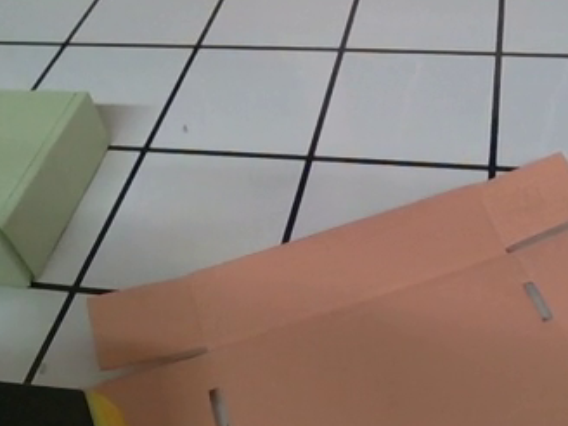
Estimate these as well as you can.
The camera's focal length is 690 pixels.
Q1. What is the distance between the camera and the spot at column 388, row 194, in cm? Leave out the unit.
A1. 35.6

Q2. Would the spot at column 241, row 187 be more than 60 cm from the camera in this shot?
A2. No

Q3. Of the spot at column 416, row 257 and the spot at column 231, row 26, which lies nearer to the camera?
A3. spot at column 416, row 257

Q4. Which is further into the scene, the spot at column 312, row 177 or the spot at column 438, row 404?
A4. spot at column 312, row 177

